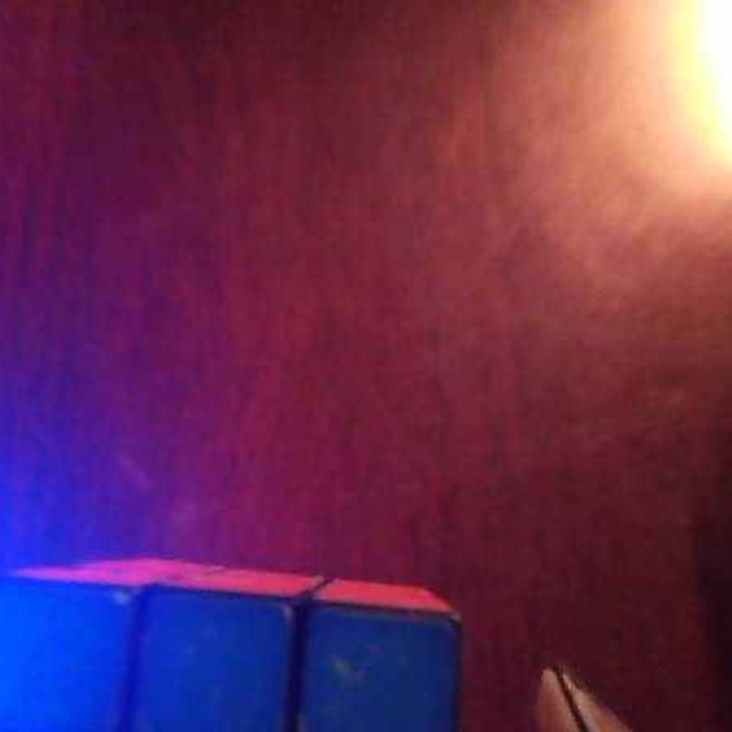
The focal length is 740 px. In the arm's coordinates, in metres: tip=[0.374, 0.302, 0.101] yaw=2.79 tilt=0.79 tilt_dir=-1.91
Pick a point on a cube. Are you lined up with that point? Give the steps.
Cube: pixel (378, 678)
Going straight down, the gripper lands at: (258, 678)
Gap right in the image ≈ 0.014 m
Gap up in the image ≈ 0.002 m
Image right, in the arm's axes = (cos(yaw), sin(yaw)) = (cos(2.79), sin(2.79)) = (-0.939, 0.344)
Image up, in the arm's axes = (-sin(yaw), cos(yaw)) = (-0.344, -0.939)
Move = gap right × image right + gap up × image up = 0.014 × (-0.939, 0.344) + 0.002 × (-0.344, -0.939) = (-0.014, 0.003) m
Goal = tip + move = (0.374, 0.302) + (-0.014, 0.003) = (0.360, 0.305) m
Length of the move = √((-0.014)² + 0.003²) = 0.014 m
Lined up (within 0.02 m)? 0.014 < 0.02, so yes
